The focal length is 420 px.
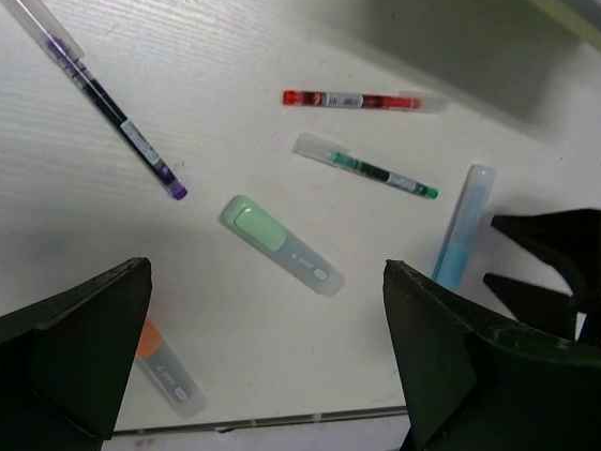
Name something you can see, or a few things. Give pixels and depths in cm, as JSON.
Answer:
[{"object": "red pen", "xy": [352, 100], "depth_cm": 29.8}, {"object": "dark-tipped pen", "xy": [95, 87], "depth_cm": 22.4}]

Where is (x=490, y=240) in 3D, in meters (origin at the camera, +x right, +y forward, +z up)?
(0.189, 0.428, -0.015)

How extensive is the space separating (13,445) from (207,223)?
0.713 ft

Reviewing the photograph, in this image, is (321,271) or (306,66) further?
(321,271)

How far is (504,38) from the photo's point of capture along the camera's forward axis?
353mm

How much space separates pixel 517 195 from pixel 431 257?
11.5 cm

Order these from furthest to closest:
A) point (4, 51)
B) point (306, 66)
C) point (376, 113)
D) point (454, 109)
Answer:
point (454, 109) → point (376, 113) → point (306, 66) → point (4, 51)

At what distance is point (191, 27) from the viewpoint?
24.3cm

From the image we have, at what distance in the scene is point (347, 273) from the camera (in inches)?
14.09

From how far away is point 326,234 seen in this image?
33.4 centimetres

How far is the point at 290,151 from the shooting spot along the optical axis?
11.73 inches

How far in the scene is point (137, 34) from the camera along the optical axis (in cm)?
23.2

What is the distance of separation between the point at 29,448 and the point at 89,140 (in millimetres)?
197

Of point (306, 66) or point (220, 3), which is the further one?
point (306, 66)

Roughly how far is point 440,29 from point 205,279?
0.847 ft

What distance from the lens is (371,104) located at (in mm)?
308

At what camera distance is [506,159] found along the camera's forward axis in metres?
0.400

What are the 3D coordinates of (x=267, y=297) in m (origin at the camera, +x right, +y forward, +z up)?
(-0.026, 0.328, -0.056)
